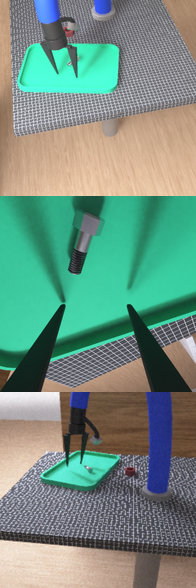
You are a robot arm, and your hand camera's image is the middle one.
which one is more distant the spot at pixel (60,382) or the tray at (111,277) The spot at pixel (60,382).
which one is more distant the bolt at (84,237) or the spot at pixel (170,274) The spot at pixel (170,274).
which one is more distant the spot at pixel (95,237) or the spot at pixel (105,327) The spot at pixel (105,327).
which one is more distant the spot at pixel (192,314) or the spot at pixel (80,249) The spot at pixel (192,314).
what is distance of the spot at pixel (112,302) to the camera
A rough figure will do. 6 inches.
I'd like to know the distance between the spot at pixel (60,382) and the bolt at (84,237). A rough figure will do. 11 inches.
how far is it the spot at pixel (170,274) to the spot at pixel (105,327)
A rough figure will do. 4 inches.
Roughly how far is the tray at (111,277) from the spot at pixel (80,249) in the actual scene? A rough figure will do. 2 inches.
